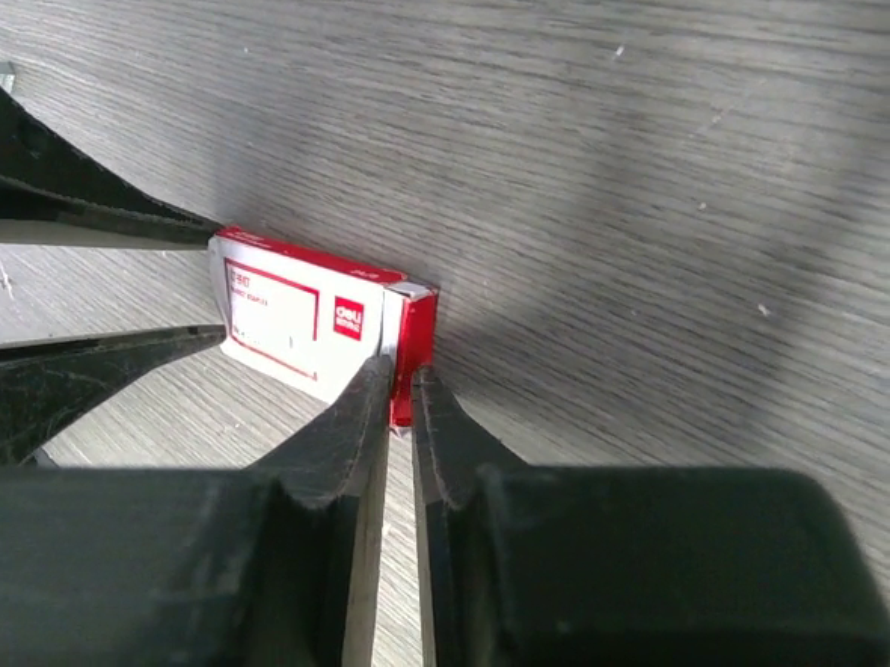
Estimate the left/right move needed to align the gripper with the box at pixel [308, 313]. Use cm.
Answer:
Looks like 2.4 centimeters left.
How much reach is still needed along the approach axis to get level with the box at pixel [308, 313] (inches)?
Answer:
About 0.7 inches.
